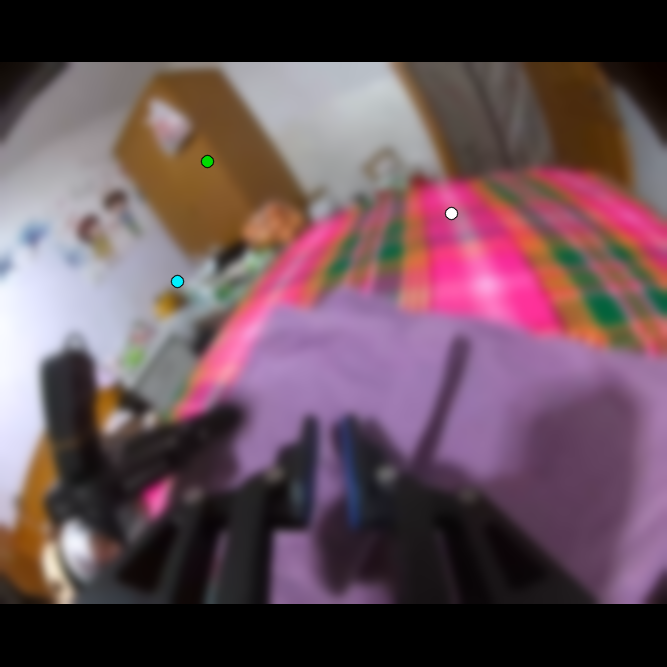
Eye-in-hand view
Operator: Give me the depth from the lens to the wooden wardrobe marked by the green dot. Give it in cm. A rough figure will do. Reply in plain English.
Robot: Maybe 109 cm.
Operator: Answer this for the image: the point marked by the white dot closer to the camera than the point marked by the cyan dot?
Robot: yep
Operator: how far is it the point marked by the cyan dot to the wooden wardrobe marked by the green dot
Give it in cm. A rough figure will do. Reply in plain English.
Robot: Around 94 cm.
